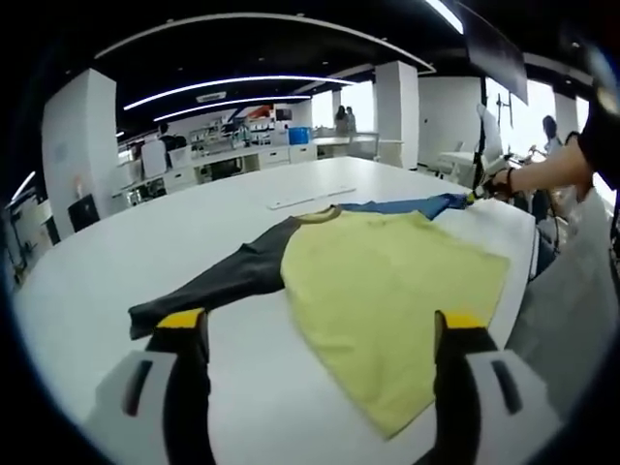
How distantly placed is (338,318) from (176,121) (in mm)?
7473

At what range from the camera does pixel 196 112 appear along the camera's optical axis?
502.4cm

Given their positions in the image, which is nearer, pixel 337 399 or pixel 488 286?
pixel 337 399

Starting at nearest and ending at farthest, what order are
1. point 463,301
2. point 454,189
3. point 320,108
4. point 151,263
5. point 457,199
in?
point 463,301 < point 151,263 < point 457,199 < point 454,189 < point 320,108

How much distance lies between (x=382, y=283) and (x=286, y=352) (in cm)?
16.4

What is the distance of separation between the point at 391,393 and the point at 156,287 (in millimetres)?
391

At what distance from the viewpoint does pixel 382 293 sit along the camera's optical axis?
263 mm

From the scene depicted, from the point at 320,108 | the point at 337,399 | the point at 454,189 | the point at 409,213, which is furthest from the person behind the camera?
the point at 320,108

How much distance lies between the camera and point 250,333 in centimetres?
21.4

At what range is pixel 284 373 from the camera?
0.554 feet

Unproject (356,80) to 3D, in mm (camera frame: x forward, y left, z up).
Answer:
(4973, -1117, 4464)

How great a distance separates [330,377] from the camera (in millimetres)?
164

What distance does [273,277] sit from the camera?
29.5 cm

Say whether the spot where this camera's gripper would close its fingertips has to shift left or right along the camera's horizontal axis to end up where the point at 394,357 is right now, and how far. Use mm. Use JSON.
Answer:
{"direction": "right", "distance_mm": 83}

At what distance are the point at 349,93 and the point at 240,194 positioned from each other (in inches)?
250.11

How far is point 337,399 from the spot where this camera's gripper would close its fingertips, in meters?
0.114

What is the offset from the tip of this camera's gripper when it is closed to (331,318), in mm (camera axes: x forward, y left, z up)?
(106, -18, -59)

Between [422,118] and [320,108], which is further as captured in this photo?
[320,108]

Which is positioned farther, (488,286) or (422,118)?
(422,118)

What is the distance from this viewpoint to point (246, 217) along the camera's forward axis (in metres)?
0.514

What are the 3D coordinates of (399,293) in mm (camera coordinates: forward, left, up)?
(260, -112, -90)

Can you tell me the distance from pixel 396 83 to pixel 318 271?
495.3cm

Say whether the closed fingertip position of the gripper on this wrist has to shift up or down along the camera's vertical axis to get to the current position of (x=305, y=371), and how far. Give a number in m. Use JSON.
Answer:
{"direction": "down", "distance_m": 0.096}

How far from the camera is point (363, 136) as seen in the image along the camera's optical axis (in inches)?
113.82

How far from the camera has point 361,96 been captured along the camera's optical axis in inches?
199.53

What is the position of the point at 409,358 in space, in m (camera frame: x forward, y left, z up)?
(0.171, -0.096, -0.140)

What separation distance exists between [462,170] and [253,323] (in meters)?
2.727
